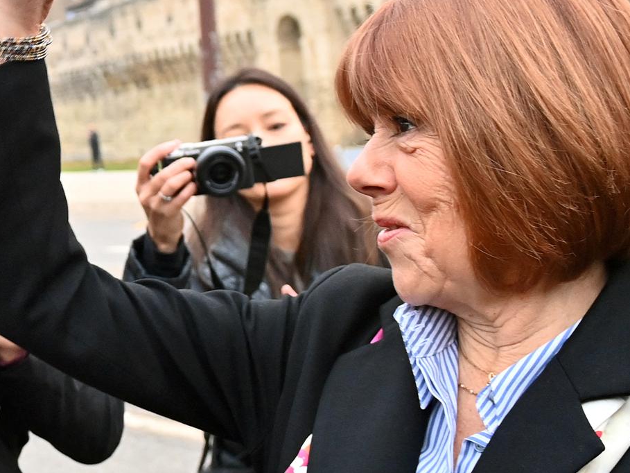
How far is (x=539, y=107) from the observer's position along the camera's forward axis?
1272mm

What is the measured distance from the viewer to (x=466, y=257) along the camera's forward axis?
1.36 m

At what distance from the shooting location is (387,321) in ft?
5.01

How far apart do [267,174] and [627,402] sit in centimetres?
143

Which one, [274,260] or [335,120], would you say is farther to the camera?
[335,120]

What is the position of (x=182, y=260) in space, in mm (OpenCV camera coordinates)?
(-285, 51, 2330)

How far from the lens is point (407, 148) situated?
1.37 metres

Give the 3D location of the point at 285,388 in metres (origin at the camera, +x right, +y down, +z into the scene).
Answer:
(-0.04, 0.22, 1.55)

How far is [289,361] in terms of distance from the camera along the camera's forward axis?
1558 mm

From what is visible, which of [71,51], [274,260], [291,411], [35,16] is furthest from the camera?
[71,51]

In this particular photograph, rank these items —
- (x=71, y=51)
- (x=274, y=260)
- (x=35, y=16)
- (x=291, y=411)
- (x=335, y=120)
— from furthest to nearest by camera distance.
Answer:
(x=71, y=51), (x=335, y=120), (x=274, y=260), (x=291, y=411), (x=35, y=16)

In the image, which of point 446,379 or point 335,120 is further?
point 335,120

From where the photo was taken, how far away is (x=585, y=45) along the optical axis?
1298 mm

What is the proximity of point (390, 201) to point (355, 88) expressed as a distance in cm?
16

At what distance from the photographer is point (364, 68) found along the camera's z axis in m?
1.40

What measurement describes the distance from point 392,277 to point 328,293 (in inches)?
5.2

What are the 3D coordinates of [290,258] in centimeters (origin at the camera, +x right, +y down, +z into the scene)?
(-6, 6, 282)

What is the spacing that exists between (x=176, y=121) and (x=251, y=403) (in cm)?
3846

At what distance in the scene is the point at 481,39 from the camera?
130 centimetres

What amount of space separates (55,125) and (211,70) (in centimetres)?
1067

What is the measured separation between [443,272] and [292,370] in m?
0.30

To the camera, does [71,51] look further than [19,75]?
Yes

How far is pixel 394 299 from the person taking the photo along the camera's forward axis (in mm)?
1553
